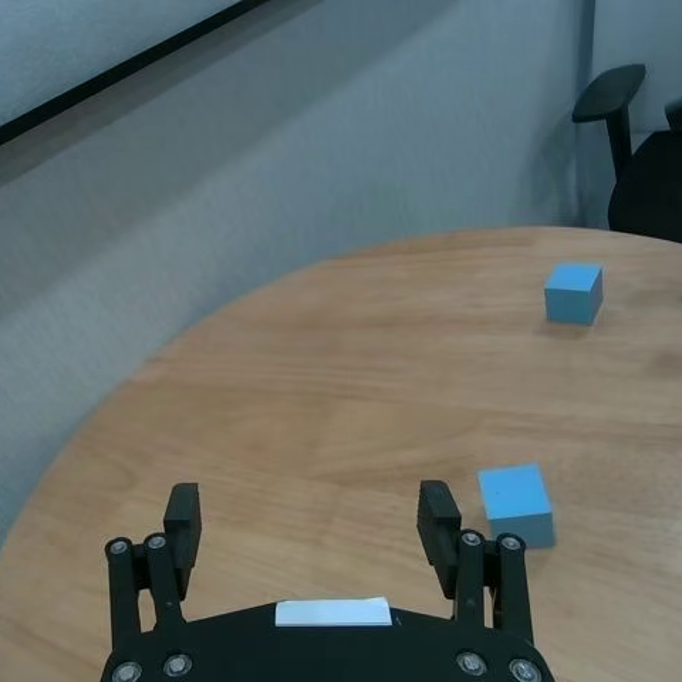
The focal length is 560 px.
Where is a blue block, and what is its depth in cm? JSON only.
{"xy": [515, 496], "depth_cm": 27.8}
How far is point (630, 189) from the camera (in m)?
1.063
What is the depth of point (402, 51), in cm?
76.5
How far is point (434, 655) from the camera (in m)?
0.096
